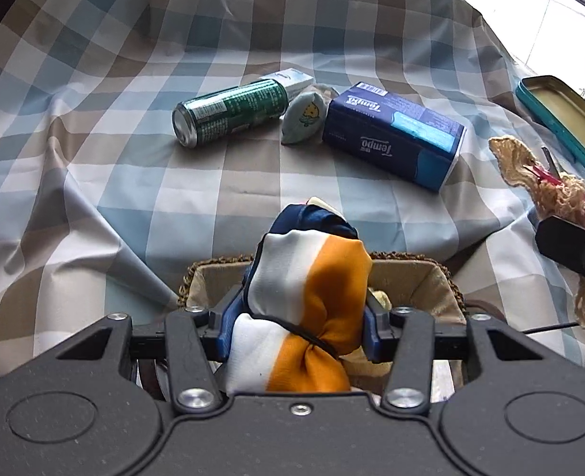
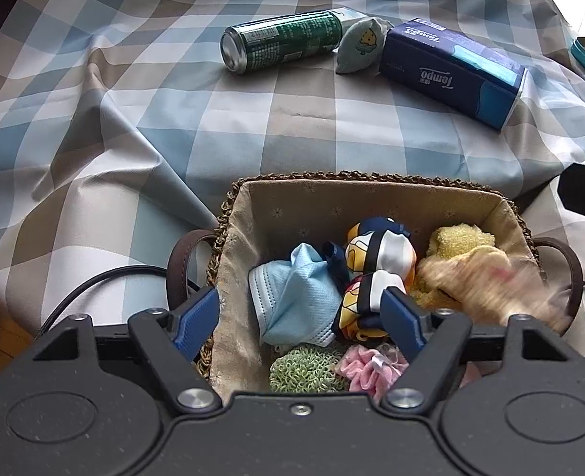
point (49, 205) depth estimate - 22.7 cm
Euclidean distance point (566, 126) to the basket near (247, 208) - 41.8 cm
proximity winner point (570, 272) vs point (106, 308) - point (106, 308)
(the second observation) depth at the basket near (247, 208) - 25.0 cm
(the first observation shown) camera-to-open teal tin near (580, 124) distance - 55.6 cm
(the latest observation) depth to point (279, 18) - 33.9 cm
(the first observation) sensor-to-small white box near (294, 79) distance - 48.4 cm
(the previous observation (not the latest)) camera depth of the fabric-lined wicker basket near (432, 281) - 30.5 cm
